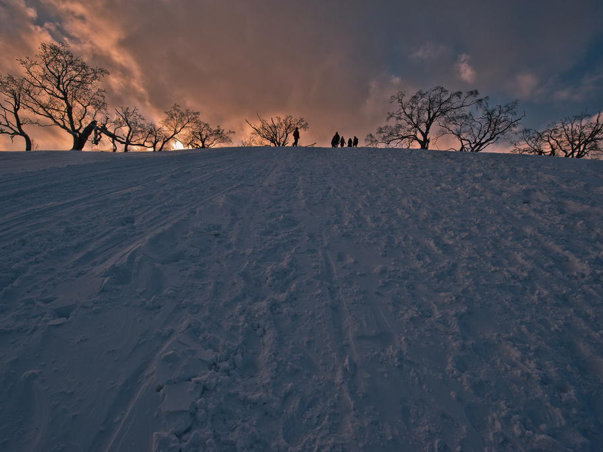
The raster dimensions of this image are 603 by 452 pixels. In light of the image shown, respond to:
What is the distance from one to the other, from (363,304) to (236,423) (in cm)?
199

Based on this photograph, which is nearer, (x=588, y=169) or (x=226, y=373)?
(x=226, y=373)

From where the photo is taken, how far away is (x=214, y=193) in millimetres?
6506

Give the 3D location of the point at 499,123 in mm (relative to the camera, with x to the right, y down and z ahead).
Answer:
(18090, -9429, 23100)

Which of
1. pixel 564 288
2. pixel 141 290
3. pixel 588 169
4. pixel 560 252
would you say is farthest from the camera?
pixel 588 169

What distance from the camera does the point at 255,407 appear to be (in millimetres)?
2150

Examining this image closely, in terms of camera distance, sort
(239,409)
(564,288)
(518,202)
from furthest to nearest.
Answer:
(518,202)
(564,288)
(239,409)

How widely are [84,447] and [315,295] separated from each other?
2553 millimetres

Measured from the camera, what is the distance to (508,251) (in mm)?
4432

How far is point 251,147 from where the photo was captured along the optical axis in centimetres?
1702

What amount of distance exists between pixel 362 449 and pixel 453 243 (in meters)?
3.93

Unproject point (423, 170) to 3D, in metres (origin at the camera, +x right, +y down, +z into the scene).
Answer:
(4.56, -2.11, 9.33)

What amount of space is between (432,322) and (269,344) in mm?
2044

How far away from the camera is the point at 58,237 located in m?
3.89

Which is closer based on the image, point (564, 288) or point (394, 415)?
point (394, 415)

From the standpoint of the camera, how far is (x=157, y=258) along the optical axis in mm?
3718

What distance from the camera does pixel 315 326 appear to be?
2962 mm

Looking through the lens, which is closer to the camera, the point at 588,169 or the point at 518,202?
the point at 518,202

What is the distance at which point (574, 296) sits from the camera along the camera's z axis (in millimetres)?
3503

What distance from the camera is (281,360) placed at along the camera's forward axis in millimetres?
2542

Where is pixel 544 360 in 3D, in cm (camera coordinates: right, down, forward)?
(258, 143, 270)

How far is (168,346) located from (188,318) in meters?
0.38

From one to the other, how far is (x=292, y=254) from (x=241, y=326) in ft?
5.38
